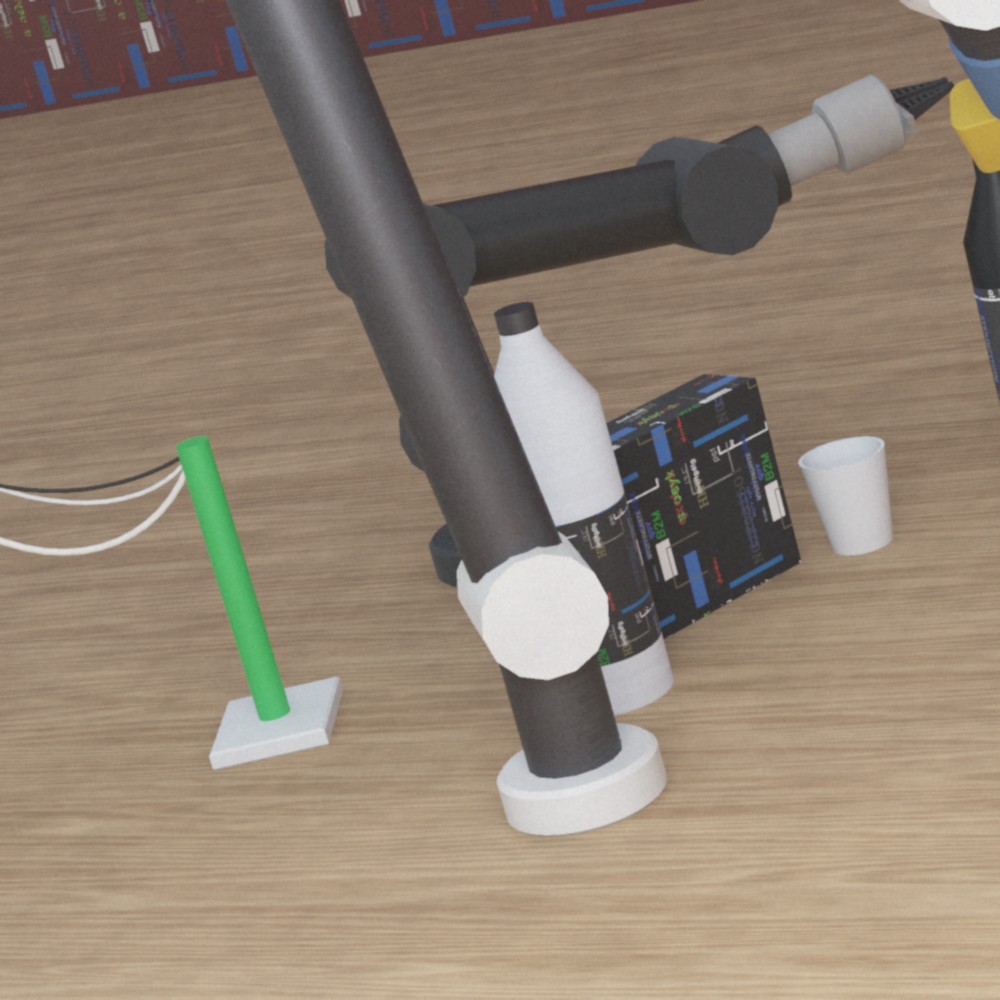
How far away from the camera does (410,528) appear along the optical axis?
3.054 metres

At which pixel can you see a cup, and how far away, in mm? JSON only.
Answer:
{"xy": [851, 493], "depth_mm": 2652}

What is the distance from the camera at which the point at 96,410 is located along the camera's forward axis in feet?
12.420

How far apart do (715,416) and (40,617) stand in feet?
2.561

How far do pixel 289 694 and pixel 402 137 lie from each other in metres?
2.289

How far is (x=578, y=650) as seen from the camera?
2261mm

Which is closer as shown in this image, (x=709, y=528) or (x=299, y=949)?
(x=299, y=949)

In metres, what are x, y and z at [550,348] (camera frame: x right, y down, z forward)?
(0.037, -0.111, 2.436)

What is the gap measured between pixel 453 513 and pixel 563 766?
19.6cm

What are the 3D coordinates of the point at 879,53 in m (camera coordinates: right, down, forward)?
(0.517, -0.608, 4.528)

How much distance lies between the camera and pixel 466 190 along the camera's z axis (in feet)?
14.398

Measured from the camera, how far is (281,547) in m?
3.103

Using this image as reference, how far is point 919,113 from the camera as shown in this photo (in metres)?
2.961

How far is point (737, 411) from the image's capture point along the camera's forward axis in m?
2.636

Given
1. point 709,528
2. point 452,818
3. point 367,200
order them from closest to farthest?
point 367,200, point 452,818, point 709,528

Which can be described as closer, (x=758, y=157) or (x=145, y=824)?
(x=145, y=824)

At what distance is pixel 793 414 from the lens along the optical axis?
3.078 metres

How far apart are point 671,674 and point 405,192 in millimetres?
507
